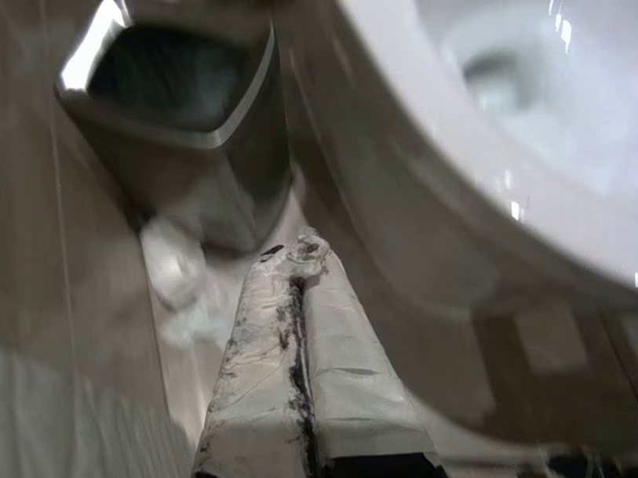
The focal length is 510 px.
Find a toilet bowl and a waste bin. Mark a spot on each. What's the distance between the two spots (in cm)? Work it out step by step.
Toilet bowl: at (508, 182), depth ~ 30.4 cm
Waste bin: at (169, 92), depth ~ 67.1 cm
Difference across the image ~ 32.3 cm
Depth difference = 67.1 - 30.4 = 36.7 cm
Total distance = sqrt(difference across the image**2 + depth difference**2) = sqrt(32.3**2 + 36.7**2) = 48.9 cm
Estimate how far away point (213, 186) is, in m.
0.600
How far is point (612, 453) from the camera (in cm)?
62.3
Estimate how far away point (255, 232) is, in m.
0.739
